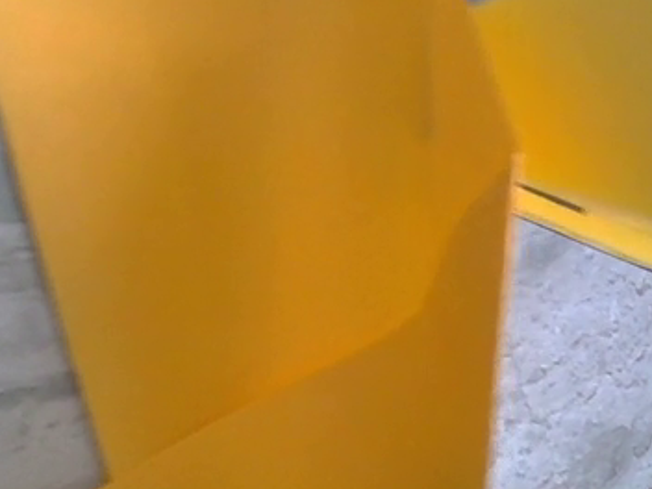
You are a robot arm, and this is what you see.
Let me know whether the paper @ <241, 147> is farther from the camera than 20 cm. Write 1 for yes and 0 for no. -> 0
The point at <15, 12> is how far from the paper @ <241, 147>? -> Somewhere around 3 cm.
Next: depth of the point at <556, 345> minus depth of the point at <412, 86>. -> My estimate is 5 cm.
